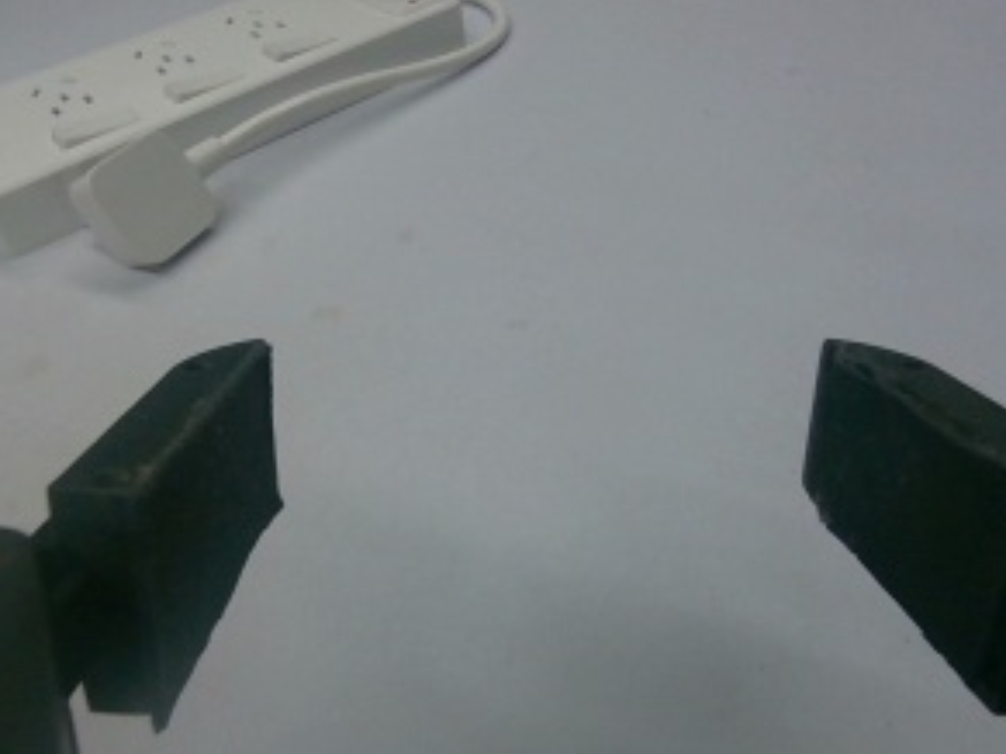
Planning a pinch grasp on the plug at column 146, row 205: how wide is it in m?
0.039
From where this photo was taken, how far away is the plug at column 146, row 205 in m?
0.245
